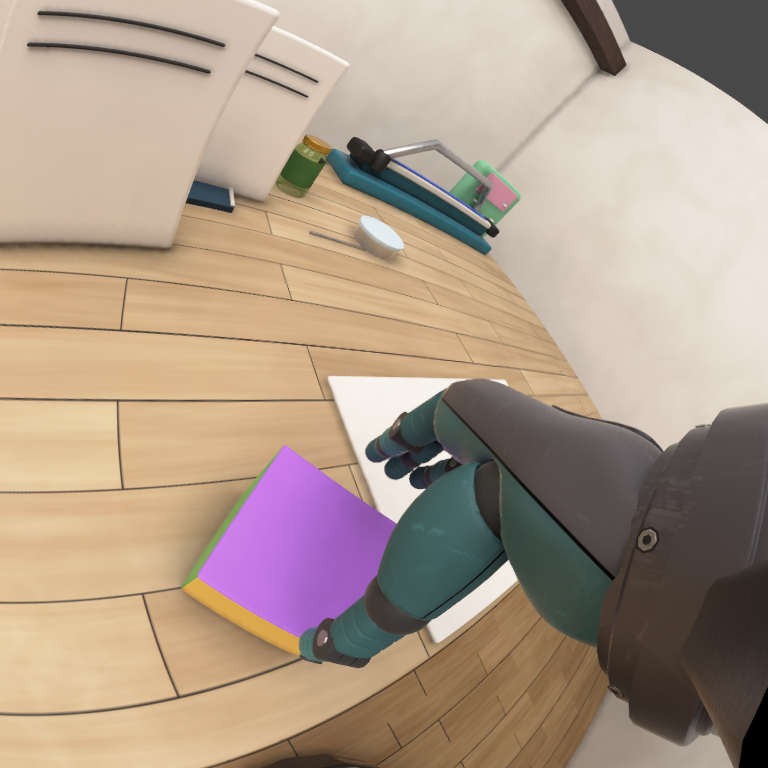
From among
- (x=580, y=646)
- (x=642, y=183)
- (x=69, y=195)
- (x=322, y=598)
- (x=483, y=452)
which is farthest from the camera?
(x=580, y=646)

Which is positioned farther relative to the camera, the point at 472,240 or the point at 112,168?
the point at 472,240

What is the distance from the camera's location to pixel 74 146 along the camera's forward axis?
186 mm

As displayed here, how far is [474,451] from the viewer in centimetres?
9.3

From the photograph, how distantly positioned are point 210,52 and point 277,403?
14.33 inches

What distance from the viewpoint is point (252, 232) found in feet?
1.63

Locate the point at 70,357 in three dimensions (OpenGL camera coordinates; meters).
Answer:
(-0.281, 0.024, -0.224)

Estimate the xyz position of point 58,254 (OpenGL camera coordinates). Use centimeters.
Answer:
(-36.9, 14.7, -25.5)

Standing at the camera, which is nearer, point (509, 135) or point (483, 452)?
point (483, 452)

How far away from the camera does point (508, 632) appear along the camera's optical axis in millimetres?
1226

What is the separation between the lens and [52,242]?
24.9 centimetres

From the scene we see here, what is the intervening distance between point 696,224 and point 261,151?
6.078 feet

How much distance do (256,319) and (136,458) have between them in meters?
0.22

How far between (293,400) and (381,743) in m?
1.15

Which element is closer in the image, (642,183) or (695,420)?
(695,420)

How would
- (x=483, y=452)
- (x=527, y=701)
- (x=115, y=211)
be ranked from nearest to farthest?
(x=483, y=452), (x=115, y=211), (x=527, y=701)

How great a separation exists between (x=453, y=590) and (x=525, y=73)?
2.28 m

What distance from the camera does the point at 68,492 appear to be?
175 mm

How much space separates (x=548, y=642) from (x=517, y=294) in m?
1.72

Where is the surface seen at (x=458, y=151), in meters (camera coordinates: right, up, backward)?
(0.434, 1.355, -1.700)

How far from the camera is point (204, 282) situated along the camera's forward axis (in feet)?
1.24

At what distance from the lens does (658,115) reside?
1.09m

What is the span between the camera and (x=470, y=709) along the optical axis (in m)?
0.89
